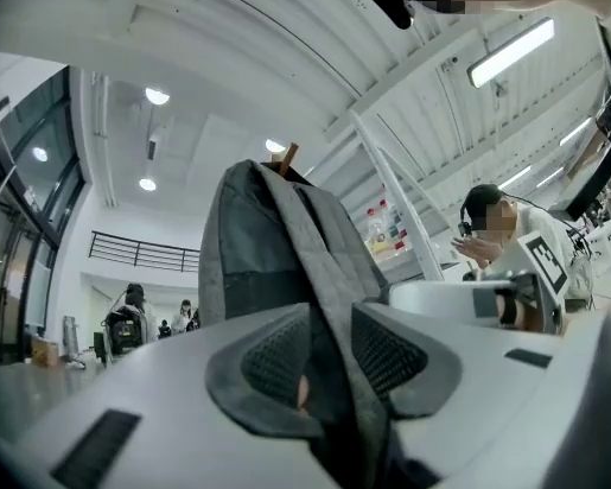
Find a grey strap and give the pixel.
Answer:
(325,299)

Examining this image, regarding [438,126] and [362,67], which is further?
[438,126]

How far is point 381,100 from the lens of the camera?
3.538ft

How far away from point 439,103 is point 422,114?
0.750ft

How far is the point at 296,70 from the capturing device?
96.8 centimetres

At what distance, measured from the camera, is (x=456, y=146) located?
5.759 ft

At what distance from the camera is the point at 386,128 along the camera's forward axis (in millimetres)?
1525

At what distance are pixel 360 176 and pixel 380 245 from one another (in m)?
0.376

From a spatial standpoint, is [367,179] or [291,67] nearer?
[367,179]

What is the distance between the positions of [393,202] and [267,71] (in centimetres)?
136.5

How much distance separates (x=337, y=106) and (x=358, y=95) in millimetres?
214

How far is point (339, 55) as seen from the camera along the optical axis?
86.6 cm

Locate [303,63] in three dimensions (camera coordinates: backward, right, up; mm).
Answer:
(-923, -63, 1300)

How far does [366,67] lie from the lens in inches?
37.33

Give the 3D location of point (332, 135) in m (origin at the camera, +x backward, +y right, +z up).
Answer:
(-1.433, 0.231, 0.988)

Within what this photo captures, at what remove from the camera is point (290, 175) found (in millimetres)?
385

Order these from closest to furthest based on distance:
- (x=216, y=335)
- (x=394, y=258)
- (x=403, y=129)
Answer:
(x=216, y=335) < (x=394, y=258) < (x=403, y=129)

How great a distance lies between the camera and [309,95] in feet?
3.835
